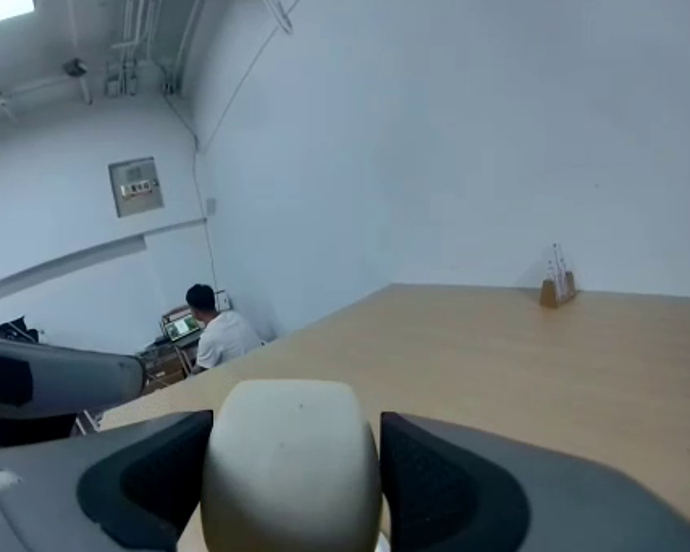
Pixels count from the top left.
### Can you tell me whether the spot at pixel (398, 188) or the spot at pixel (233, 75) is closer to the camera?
The spot at pixel (398, 188).

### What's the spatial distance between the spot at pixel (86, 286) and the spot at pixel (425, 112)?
Approx. 2.559 m.

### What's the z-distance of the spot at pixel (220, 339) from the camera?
Approx. 1.241 m.

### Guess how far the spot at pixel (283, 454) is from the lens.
Approx. 0.059 m.

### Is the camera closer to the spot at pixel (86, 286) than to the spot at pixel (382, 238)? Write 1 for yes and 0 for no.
0

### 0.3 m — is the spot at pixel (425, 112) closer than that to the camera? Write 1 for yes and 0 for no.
0

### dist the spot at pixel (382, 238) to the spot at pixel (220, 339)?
Approx. 1.032 m.

